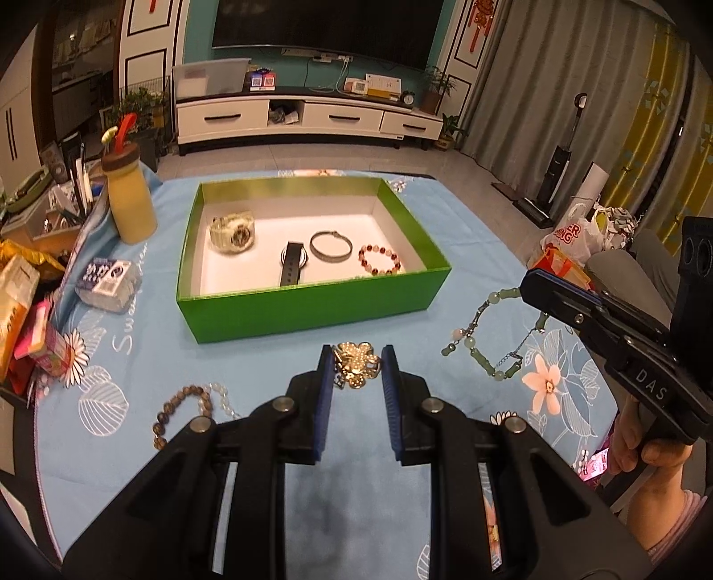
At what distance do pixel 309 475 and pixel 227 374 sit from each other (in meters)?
0.120

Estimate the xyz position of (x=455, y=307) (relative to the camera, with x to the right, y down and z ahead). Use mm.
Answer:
(133, 33, 351)

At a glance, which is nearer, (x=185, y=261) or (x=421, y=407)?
(x=421, y=407)

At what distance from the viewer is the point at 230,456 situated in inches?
2.47

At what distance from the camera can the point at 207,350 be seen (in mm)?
240

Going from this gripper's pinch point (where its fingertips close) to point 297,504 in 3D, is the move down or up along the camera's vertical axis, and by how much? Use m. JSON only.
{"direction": "down", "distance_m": 0.145}

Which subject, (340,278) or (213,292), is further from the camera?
(340,278)

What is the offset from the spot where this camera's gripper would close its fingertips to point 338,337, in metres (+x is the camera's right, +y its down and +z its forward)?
(-0.019, 0.023, 0.156)

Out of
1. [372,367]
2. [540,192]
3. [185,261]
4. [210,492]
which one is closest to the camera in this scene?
[210,492]

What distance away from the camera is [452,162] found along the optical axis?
86.19 inches

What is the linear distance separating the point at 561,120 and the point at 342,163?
1.843 m

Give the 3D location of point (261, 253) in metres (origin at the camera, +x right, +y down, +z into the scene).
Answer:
(-0.125, -0.039, 0.344)

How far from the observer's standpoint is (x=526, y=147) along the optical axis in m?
1.841

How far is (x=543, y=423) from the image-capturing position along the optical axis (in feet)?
0.813

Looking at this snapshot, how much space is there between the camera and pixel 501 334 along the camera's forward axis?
0.334m

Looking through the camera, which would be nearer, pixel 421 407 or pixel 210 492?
pixel 210 492

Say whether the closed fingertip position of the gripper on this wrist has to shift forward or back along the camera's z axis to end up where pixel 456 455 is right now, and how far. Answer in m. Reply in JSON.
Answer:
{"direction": "back", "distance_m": 0.074}

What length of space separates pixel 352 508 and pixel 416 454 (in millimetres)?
175

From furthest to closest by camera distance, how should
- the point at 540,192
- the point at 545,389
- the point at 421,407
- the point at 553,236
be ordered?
the point at 540,192 > the point at 553,236 > the point at 545,389 > the point at 421,407

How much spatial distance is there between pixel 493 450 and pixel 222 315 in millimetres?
225

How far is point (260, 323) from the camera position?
0.811 feet

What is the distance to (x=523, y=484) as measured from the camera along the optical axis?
0.041 m

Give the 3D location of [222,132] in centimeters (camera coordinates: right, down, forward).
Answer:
(-85.1, -95.1, 139.7)

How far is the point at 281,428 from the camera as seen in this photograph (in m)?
0.071

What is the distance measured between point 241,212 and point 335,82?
6.386 feet

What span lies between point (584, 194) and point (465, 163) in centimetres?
122.8

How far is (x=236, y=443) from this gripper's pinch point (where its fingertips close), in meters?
0.076
